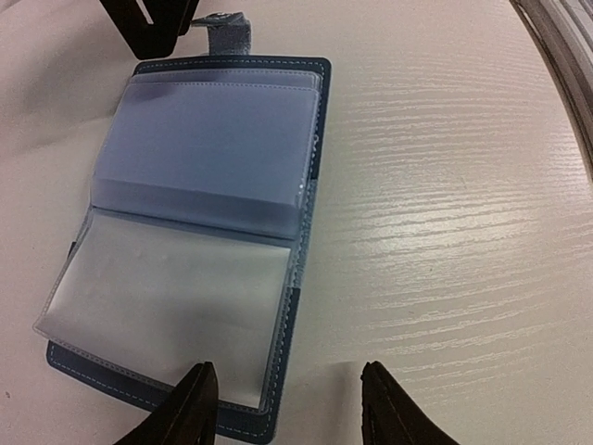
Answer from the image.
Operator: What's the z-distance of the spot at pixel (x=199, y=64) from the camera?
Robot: approximately 138 millimetres
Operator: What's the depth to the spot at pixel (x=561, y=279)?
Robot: approximately 105 millimetres
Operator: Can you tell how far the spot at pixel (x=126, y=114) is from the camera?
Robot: approximately 134 millimetres
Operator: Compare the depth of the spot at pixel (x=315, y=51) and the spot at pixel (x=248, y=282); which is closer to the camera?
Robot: the spot at pixel (x=248, y=282)
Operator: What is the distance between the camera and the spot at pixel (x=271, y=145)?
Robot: approximately 121 millimetres
